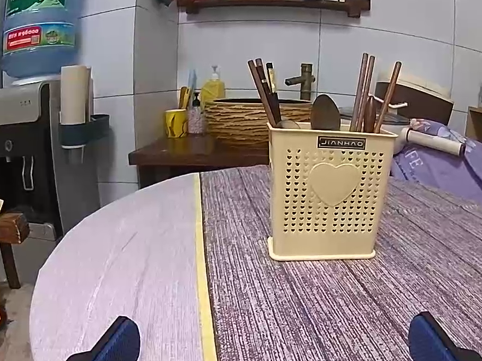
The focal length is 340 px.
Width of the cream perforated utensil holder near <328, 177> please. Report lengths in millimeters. 133 mm
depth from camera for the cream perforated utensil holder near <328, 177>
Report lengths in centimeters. 35.8 cm
